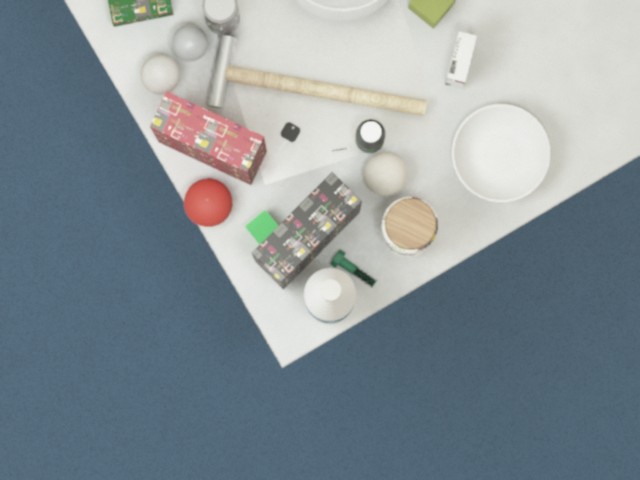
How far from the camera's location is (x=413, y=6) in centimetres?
394.3

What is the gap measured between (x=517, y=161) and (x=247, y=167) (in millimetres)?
463

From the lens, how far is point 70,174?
468.2 centimetres

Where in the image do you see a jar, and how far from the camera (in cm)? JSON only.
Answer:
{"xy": [409, 227], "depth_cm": 383.2}

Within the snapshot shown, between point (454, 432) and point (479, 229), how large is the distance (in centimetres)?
77.0

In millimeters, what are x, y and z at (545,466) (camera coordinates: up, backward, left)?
(-408, -4645, -406)

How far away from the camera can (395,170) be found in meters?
3.913

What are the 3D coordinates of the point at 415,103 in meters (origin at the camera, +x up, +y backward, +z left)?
(0.209, -3.958, -0.147)

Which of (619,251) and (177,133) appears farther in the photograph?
(619,251)

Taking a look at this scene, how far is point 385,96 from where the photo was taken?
3.960 meters

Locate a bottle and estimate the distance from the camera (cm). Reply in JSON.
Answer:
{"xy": [370, 136], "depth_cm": 387.8}

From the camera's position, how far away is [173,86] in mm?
3944

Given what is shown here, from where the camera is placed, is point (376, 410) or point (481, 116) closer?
point (481, 116)

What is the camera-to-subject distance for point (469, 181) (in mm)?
3950

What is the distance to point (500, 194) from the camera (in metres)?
3.951

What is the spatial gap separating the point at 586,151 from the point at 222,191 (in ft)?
1.858

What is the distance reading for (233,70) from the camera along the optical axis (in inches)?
155.98

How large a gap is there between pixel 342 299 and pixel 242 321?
0.946 metres
